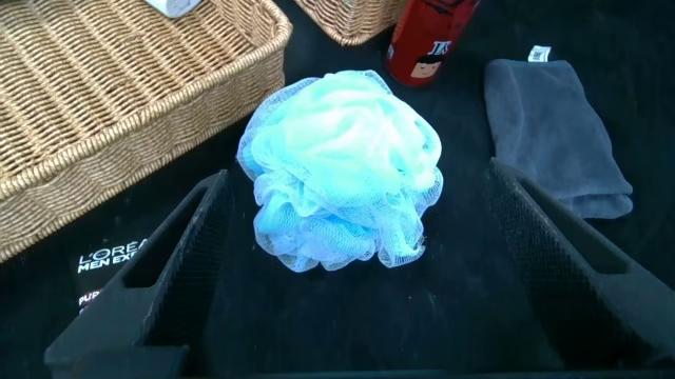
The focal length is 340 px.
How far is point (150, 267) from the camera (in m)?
0.08
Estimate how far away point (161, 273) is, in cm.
7.7
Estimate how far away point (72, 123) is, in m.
0.27
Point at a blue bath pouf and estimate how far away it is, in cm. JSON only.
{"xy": [343, 168], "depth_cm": 19.6}
